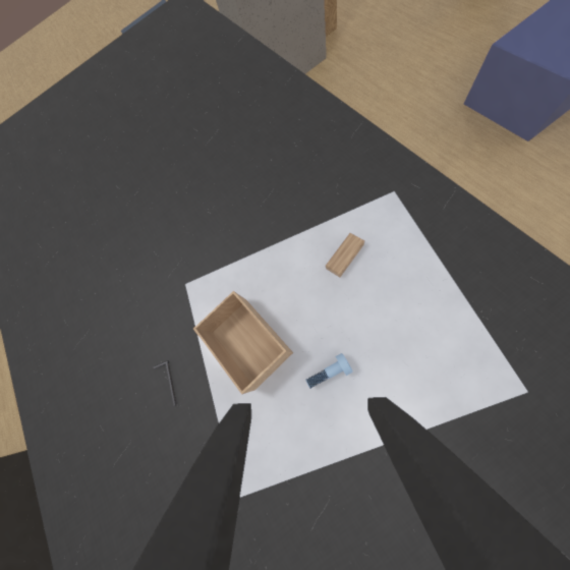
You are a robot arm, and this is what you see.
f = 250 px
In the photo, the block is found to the right of the gripper.
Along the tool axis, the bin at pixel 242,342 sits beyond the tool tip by 30.4 centimeters.
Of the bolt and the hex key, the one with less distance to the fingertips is the bolt.
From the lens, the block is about 40.9 centimeters away.
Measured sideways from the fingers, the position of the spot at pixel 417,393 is 17.8 centimeters to the right.
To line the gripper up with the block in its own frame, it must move 6.5 centimeters up.
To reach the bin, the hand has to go left.
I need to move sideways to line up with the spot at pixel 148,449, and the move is 22.5 centimeters to the left.
